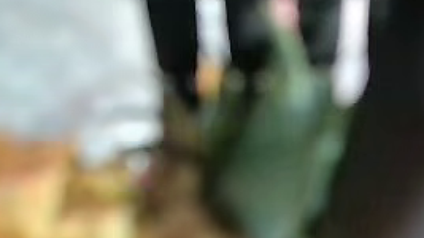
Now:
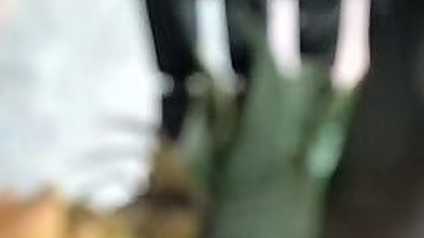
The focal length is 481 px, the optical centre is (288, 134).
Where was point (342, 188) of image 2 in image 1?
on the gripper
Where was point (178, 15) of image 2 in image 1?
on the gripper
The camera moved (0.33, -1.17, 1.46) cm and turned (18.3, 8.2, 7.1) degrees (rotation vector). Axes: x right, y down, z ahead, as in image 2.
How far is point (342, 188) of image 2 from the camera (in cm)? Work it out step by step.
In image 1: it moves with the camera, so can't triangulate
Estimated depth ≈ 6.6 cm
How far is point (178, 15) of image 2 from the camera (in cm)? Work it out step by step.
In image 1: it moves with the camera, so can't triangulate
Estimated depth ≈ 11.0 cm
